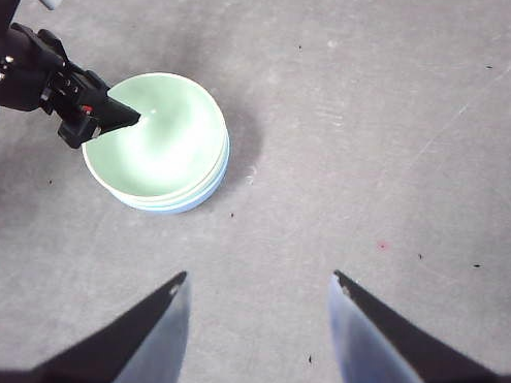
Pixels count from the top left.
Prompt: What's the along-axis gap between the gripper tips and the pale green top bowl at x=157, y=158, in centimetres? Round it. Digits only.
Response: 38

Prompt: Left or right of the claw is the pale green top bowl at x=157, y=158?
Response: left

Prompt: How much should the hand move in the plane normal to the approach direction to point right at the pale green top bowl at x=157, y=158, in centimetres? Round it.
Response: left 11; down 8

